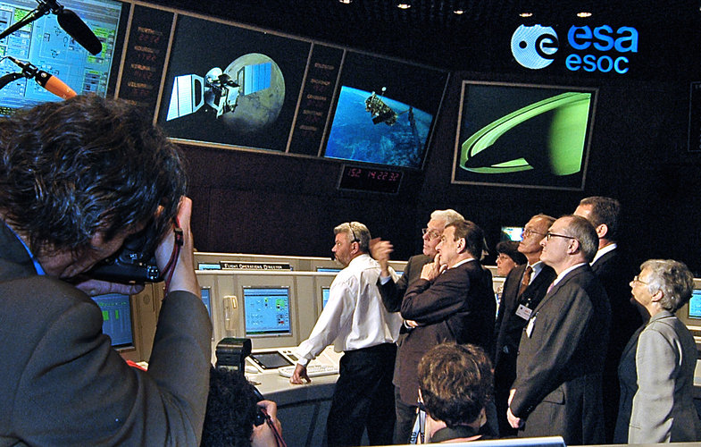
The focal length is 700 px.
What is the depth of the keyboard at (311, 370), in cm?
357.5
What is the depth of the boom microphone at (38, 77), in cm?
269.3
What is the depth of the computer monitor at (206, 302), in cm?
349.8
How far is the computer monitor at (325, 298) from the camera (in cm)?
399.2
